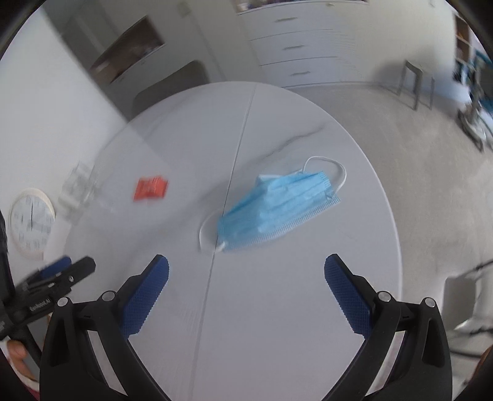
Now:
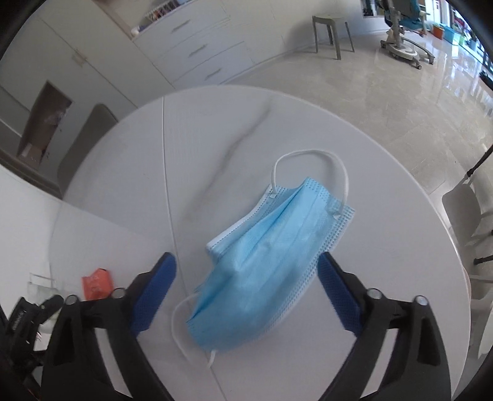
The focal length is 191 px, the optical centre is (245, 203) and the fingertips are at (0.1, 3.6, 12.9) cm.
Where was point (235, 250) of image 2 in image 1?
[271, 182]
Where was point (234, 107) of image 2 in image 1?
[303, 116]
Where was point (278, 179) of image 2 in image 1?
[306, 166]
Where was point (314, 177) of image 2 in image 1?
[326, 173]
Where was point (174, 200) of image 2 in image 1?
[241, 154]
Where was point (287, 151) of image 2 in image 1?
[320, 155]
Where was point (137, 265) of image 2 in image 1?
[195, 183]
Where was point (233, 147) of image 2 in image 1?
[292, 139]
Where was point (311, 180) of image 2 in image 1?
[323, 173]
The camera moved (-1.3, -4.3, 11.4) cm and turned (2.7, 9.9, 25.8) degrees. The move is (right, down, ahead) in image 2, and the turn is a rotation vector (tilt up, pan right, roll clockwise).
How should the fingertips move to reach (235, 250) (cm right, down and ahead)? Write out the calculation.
Match in image 1: (271, 182)
Lens distortion: small
Corrected for the turn = (271, 182) rotated by (-2.7, -9.9, -25.8) degrees = (229, 189)
Parallax in y = 189 - 250 = -61 px
Pixels from centre = 189 - 203 = -14 px
Depth = (focal length * move down - pixels from centre * move ahead) / parallax = (191 * (-4.3) - (-14) * 11.4) / (-61) = (-821.3 - (-159.6)) / (-61) = -661.7 / (-61) = 10.8 cm
Right of the camera = (x - centre x) * depth / focal length = (235 - 245) * 10.8 / 191 = -0.6 cm
Down from the camera = (y - centre y) * depth / focal length = (250 - 203) * 10.8 / 191 = 2.7 cm
From the fingertips = (right, down, depth) - fingertips = (-0.6, 2.7, 10.8) - (0.1, 3.6, 12.9) = (-0.7, -0.9, -2.1) cm
Between the fingers? maybe
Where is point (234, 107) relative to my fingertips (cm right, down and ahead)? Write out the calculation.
Match in image 1: (303, 116)
Lens distortion: too large to triangulate
Depth by eye ≈ 23.3 cm
Right of the camera ≈ -1.5 cm
Down from the camera ≈ -12.9 cm
From the fingertips = (right, down, depth) - fingertips = (-1.5, -12.9, 23.3) - (0.1, 3.6, 12.9) = (-1.6, -16.5, 10.4) cm
Between the fingers? no
